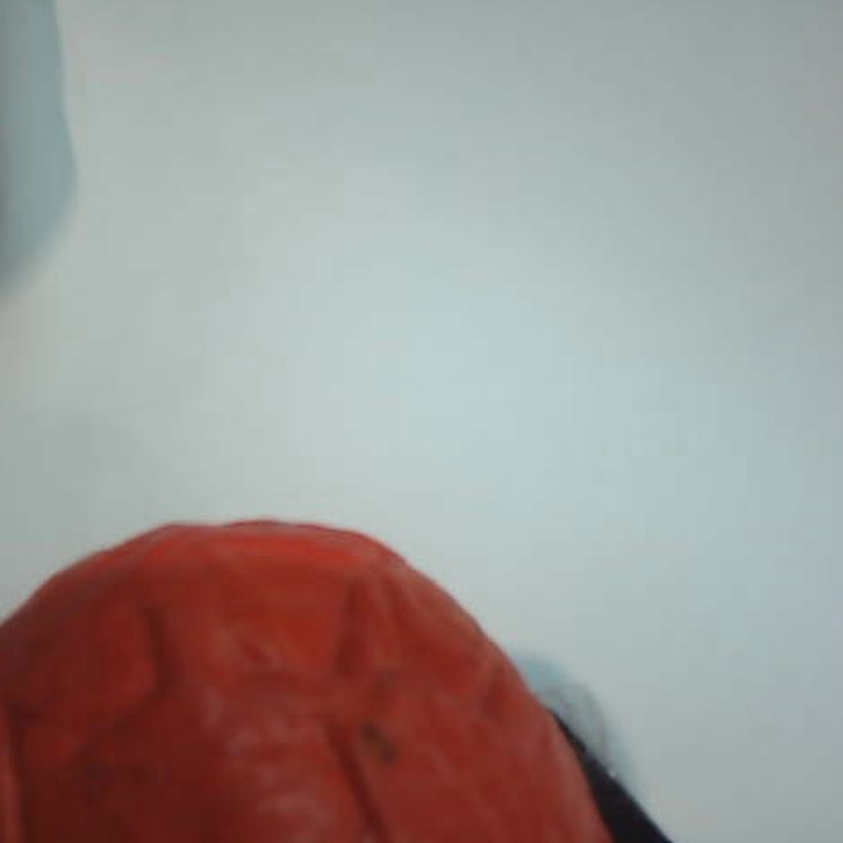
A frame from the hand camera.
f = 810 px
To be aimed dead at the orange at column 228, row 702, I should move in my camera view up.
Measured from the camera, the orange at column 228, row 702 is 7 cm away.
